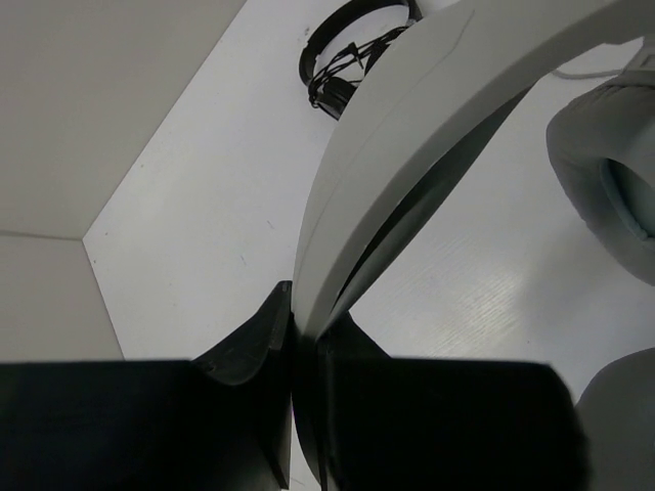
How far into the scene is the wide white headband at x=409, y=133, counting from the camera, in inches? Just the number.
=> 3
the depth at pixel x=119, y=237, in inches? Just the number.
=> 28
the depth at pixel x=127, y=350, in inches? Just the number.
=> 26
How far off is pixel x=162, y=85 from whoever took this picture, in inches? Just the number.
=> 25
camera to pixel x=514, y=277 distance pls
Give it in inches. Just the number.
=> 15
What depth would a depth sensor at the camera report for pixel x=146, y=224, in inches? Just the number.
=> 27
